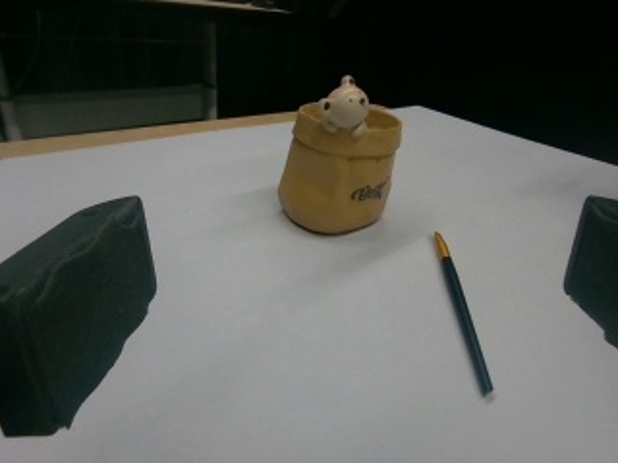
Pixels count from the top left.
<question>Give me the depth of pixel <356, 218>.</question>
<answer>29.8 cm.</answer>
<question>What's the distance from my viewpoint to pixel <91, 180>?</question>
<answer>33.8 cm.</answer>
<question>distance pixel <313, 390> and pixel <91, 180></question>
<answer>25.9 cm.</answer>
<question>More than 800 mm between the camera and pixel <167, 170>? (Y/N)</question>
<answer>N.</answer>
